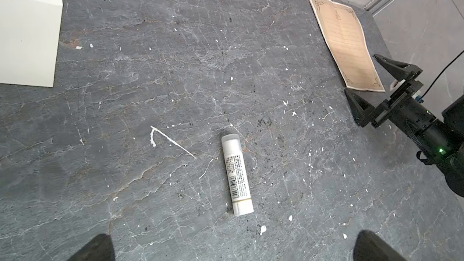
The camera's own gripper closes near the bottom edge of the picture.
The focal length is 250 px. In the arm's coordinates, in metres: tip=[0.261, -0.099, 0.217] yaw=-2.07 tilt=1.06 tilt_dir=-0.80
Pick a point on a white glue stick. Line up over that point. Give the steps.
White glue stick: at (233, 159)
Going straight down, the gripper lands at: (138, 256)
Offset right in the image ≈ 0.097 m
Offset up in the image ≈ 0.103 m
Image right, in the arm's axes = (cos(yaw), sin(yaw)) = (cos(-2.07), sin(-2.07)) = (-0.479, -0.878)
Image up, in the arm's axes = (-sin(yaw), cos(yaw)) = (0.878, -0.479)
Move = offset right × image right + offset up × image up = 0.097 × (-0.479, -0.878) + 0.103 × (0.878, -0.479) = (0.044, -0.135) m
Goal = tip + move = (0.261, -0.099) + (0.044, -0.135) = (0.305, -0.234) m
Distance to move = √(0.044² + (-0.135)²) = 0.142 m
Lined up before the move (within 0.02 m)? 0.142 ≥ 0.02, so no
